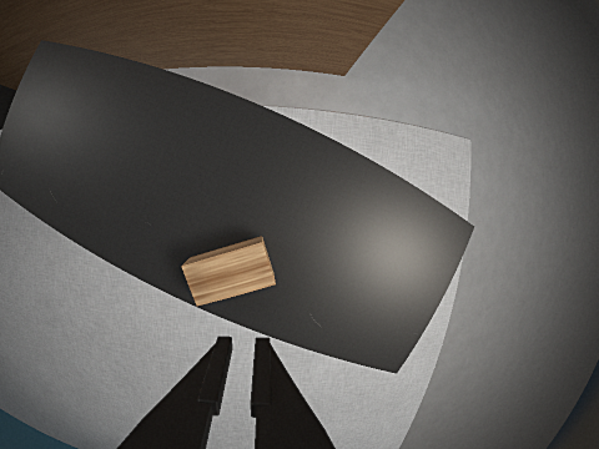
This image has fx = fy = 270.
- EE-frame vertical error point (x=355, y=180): 0.070m up
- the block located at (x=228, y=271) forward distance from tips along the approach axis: 0.138m
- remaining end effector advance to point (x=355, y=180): 0.177m
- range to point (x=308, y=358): 0.295m
